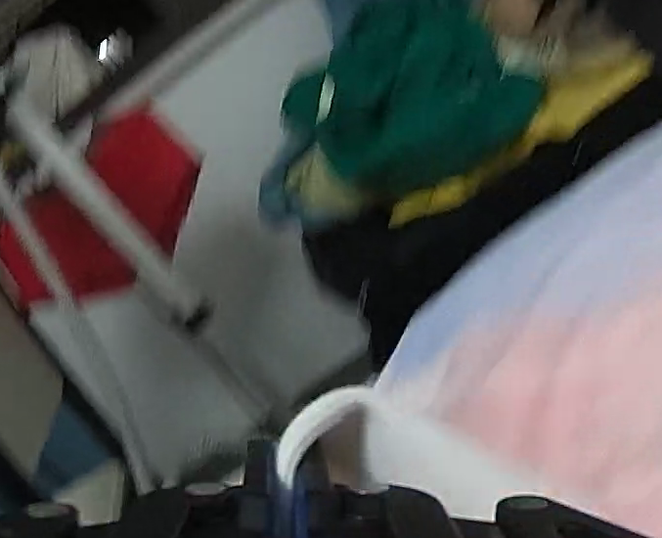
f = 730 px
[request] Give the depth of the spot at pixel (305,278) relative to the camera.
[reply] 5.8 feet
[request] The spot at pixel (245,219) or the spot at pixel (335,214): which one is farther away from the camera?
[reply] the spot at pixel (245,219)
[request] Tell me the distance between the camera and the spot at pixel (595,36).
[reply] 3.9 feet
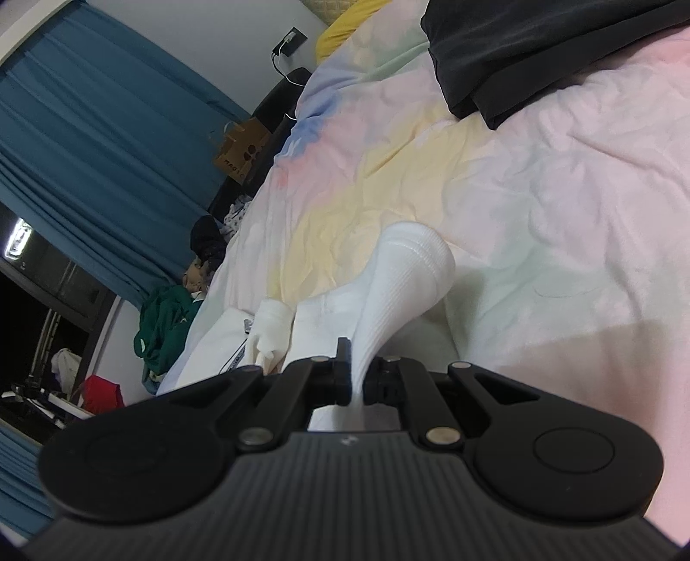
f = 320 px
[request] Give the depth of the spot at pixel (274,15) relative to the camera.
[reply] 3.8 feet
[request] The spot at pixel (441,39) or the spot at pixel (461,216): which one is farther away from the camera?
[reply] the spot at pixel (441,39)
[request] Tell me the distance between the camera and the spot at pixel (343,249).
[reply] 1.3 feet
